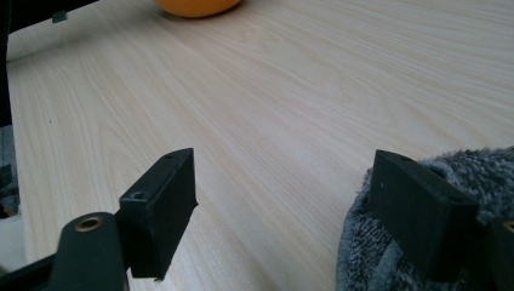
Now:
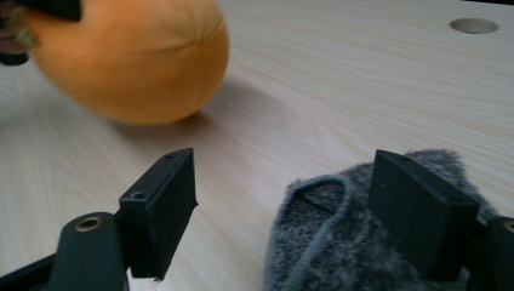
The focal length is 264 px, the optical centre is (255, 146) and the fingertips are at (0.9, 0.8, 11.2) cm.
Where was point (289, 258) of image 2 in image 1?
[366, 255]
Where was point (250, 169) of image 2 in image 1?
[310, 145]
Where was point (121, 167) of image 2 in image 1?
[168, 133]
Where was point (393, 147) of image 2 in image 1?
[489, 133]
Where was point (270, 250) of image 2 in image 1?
[344, 243]
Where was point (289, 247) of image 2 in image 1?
[366, 242]
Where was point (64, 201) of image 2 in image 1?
[112, 164]
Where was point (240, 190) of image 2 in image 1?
[299, 168]
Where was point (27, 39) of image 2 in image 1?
out of view
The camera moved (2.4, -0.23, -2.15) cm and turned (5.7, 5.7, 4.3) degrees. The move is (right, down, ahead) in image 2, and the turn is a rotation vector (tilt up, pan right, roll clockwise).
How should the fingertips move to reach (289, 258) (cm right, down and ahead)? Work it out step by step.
Same point in image 1: (366, 255)
Lens distortion: small
Without the rotation = (366, 255) rotated by (-5.7, -5.7, -4.3) degrees = (349, 274)
Parallax in x = 349 − 289 = 60 px
Pixels from centre = 349 − 255 = 94 px
Depth = (focal length × move right − pixels from centre × move ahead) / parallax = (264 × 2.4 − 94 × (-2.15)) / 60 = (633.6 − (-202.1)) / 60 = 835.7 / 60 = 13.9 cm
Right of the camera = (x − centre x) × depth / focal length = (289 − 255) × 13.9 / 264 = 1.8 cm
Down from the camera = (y − centre y) × depth / focal length = (258 − 146) × 13.9 / 264 = 5.9 cm
Offset = (right, down, depth) − fingertips = (1.8, 5.9, 13.9) − (0.9, 0.8, 11.2) = (0.9, 5.1, 2.7) cm
Between the fingers? no
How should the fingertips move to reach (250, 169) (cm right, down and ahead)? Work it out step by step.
Same point in image 1: (310, 145)
Lens distortion: small
Without the rotation = (310, 145) rotated by (-5.7, -5.7, -4.3) degrees = (284, 168)
Parallax in x = 284 − 250 = 34 px
Pixels from centre = 284 − 255 = 29 px
Depth = (focal length × move right − pixels from centre × move ahead) / parallax = (264 × 2.4 − 29 × (-2.15)) / 34 = (633.6 − (-62.35)) / 34 = 695.95 / 34 = 20.5 cm
Right of the camera = (x − centre x) × depth / focal length = (250 − 255) × 20.5 / 264 = -0.4 cm
Down from the camera = (y − centre y) × depth / focal length = (169 − 146) × 20.5 / 264 = 1.8 cm
Offset = (right, down, depth) − fingertips = (-0.4, 1.8, 20.5) − (0.9, 0.8, 11.2) = (-1.3, 1.0, 9.3) cm
Between the fingers? no
